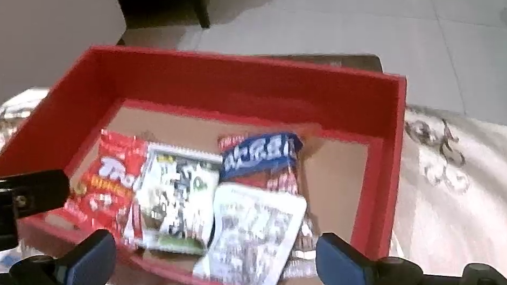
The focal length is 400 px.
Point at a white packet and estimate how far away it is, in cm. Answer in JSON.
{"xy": [256, 234], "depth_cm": 25.6}
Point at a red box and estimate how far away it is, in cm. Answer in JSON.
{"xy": [234, 83], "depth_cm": 33.3}
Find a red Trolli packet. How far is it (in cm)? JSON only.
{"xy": [112, 182], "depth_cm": 30.4}
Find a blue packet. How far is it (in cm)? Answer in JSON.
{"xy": [262, 154], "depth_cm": 29.7}
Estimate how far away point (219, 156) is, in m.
0.313
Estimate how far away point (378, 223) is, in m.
0.224
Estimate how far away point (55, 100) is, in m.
0.331
